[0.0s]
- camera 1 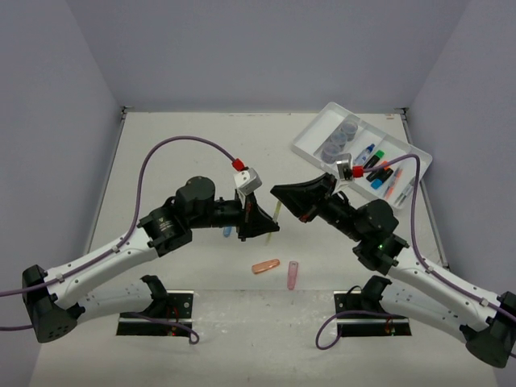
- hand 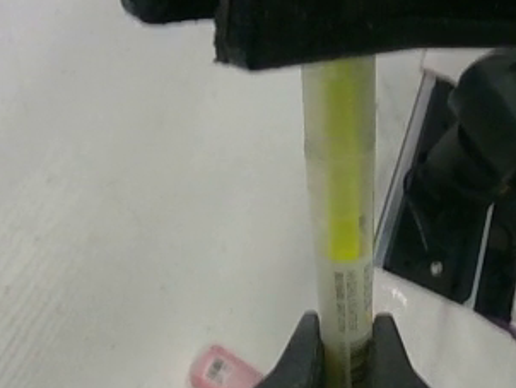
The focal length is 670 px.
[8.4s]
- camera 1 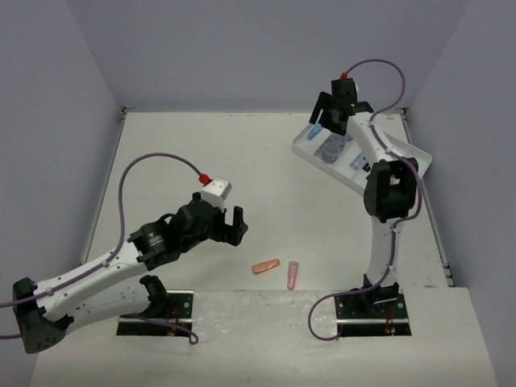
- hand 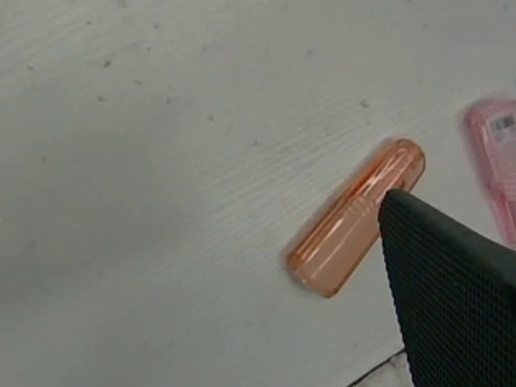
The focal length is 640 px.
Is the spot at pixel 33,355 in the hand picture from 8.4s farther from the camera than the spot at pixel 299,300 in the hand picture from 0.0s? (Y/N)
N

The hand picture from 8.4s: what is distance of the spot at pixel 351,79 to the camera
305 mm

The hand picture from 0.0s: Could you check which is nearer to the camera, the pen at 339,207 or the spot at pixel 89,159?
the pen at 339,207

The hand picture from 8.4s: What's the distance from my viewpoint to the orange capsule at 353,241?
298 mm

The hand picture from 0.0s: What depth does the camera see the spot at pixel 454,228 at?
502 mm

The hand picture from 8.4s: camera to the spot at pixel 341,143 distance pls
306 mm

